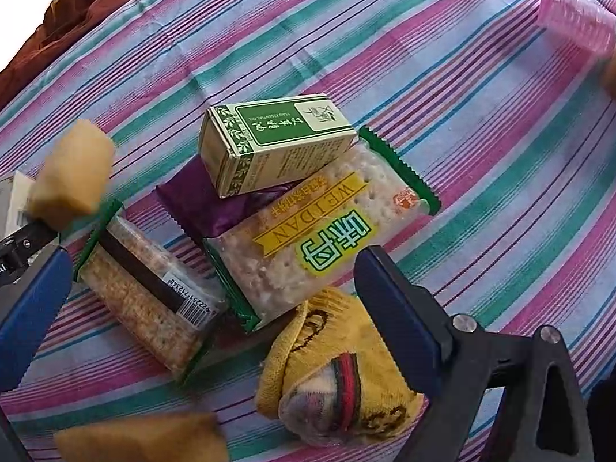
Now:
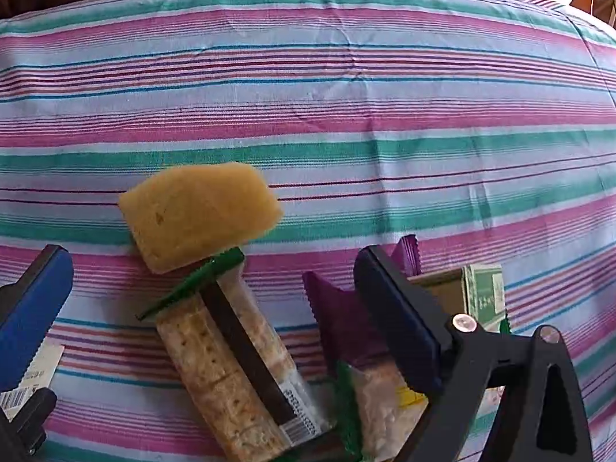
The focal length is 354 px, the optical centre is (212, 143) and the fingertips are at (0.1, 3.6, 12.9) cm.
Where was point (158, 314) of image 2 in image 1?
[80, 269]
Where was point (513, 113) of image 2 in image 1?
out of view
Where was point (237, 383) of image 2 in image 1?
[135, 291]
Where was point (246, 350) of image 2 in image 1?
[133, 263]
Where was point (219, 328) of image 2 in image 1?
[113, 257]
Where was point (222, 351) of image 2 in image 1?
[119, 272]
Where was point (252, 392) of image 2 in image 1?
[147, 293]
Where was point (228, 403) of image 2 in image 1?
[136, 309]
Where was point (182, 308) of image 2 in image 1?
[91, 257]
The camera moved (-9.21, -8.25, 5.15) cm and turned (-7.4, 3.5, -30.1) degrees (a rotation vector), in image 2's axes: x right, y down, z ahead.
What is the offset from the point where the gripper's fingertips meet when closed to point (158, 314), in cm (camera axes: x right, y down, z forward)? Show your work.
In image 1: (80, 269)
Lens distortion: large, but it has little effect on this depth
Corrected for the turn = (80, 269) rotated by (7.4, -3.5, 30.1) degrees = (25, 136)
Disparity in y = 136 - 314 = -178 px
Pixels from centre = 136 - 143 = -7 px
Depth = (focal length * move down - pixels from centre * move ahead) / disparity = (354 * (-8.25) - (-7) * 5.15) / (-178) = (-2920.5 - (-36.05)) / (-178) = -2884.45 / (-178) = 16.2 cm
Right of the camera: about -2.7 cm
Down from the camera: about 8.6 cm
From the fingertips = (right, down, depth) - fingertips = (-2.7, 8.6, 16.2) - (0.1, 3.6, 12.9) = (-2.8, 5.0, 3.3) cm
Would the fingertips close on that exact spot? no
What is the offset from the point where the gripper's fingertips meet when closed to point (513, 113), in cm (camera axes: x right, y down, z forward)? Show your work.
In image 1: out of view, so can't triangulate
Depth: about 19.5 cm
Right of the camera: about 22.7 cm
Down from the camera: about -2.3 cm
From the fingertips = (right, down, depth) - fingertips = (22.7, -2.3, 19.5) - (0.1, 3.6, 12.9) = (22.6, -5.9, 6.6) cm
Would the fingertips close on that exact spot? no
